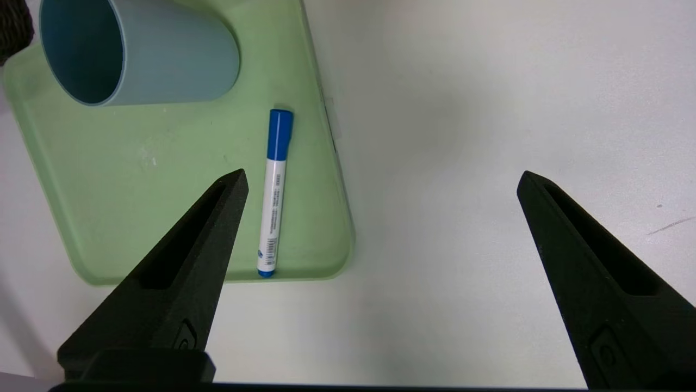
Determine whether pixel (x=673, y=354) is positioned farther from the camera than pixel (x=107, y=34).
No
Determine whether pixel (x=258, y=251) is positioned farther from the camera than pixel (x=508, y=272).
Yes
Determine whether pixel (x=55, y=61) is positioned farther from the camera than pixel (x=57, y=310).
No
